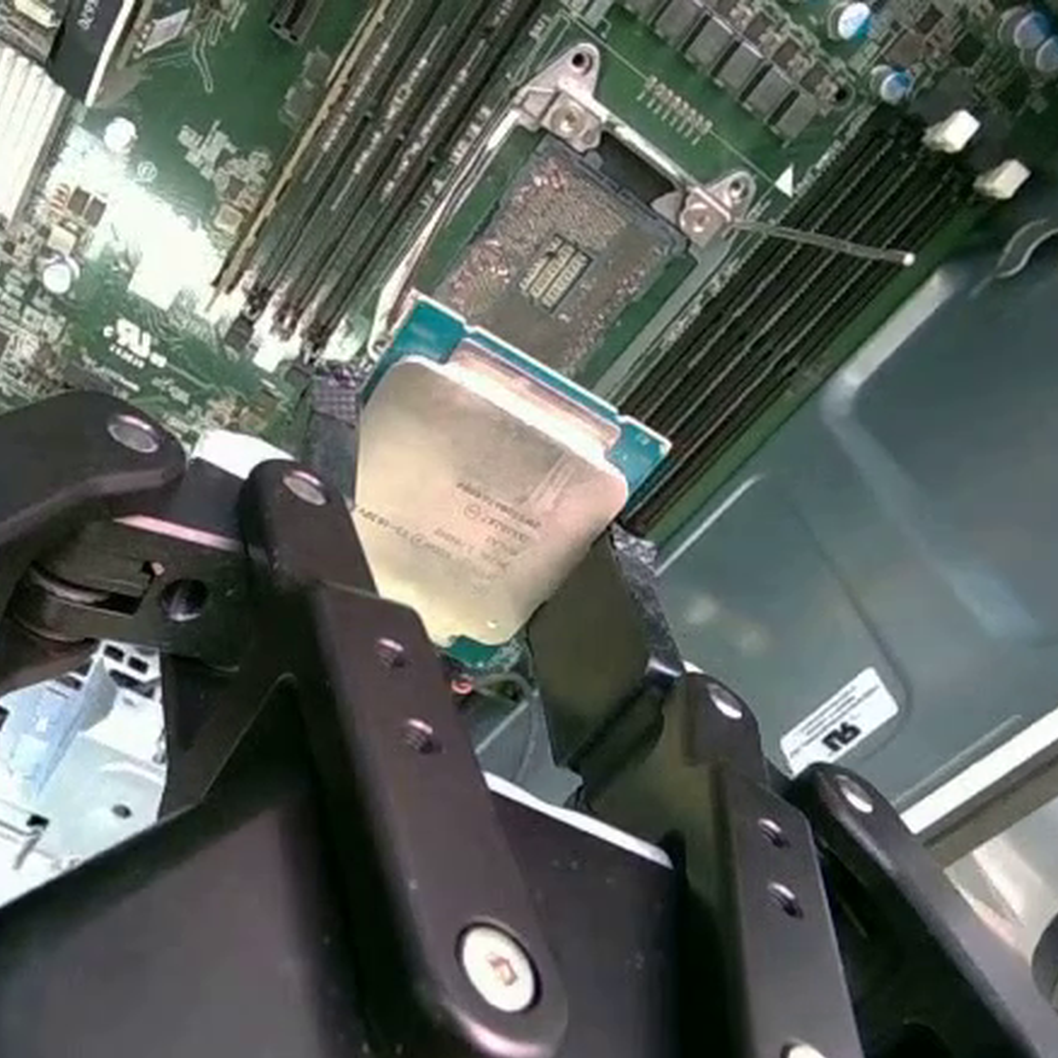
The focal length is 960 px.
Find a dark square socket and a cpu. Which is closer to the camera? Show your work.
Dark square socket: pixel (588, 230), depth ~ 26.9 cm
Cpu: pixel (484, 498), depth ~ 14.5 cm
Depths: 14.5 < 26.9
Answer: cpu
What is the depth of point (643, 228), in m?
0.268
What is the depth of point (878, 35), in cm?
24.1
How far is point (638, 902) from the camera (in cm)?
8.6
